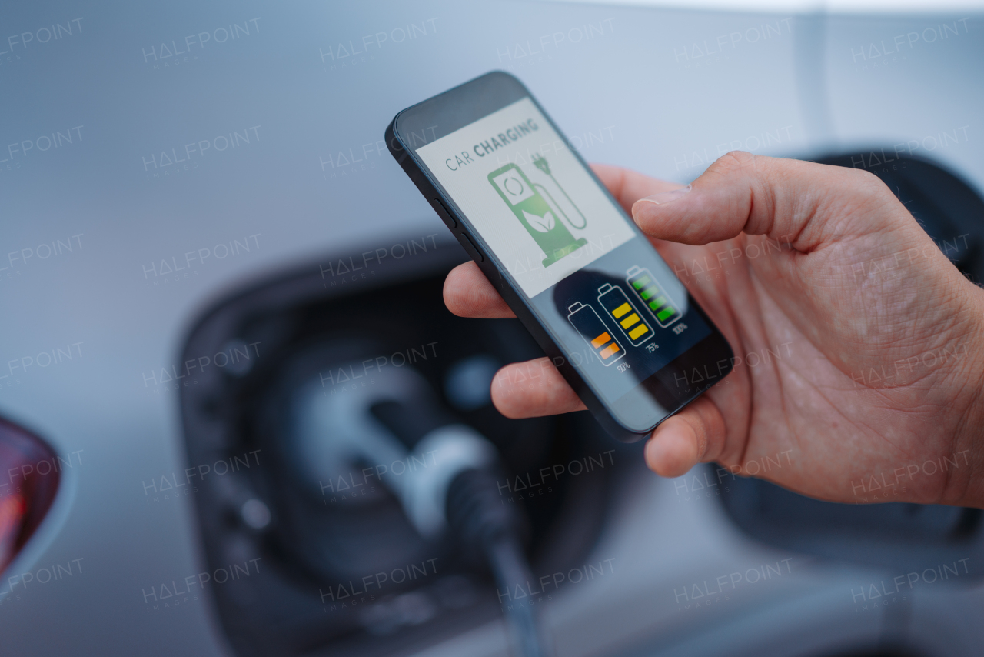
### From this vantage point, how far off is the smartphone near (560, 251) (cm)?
The depth is 25.4 centimeters.

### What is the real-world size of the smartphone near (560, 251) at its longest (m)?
Approximately 0.134 meters.

